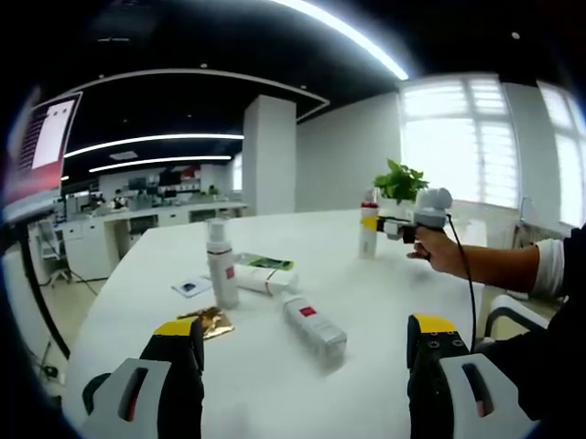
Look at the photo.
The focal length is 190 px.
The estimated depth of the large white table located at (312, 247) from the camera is 54 cm.
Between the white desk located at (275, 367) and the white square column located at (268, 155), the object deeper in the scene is the white square column.
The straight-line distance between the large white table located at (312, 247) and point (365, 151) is 267 cm.
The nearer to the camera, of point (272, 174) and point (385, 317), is point (385, 317).
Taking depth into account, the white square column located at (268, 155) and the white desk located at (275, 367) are 302 cm apart.
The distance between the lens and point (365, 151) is 269 cm.
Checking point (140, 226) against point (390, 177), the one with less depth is point (390, 177).
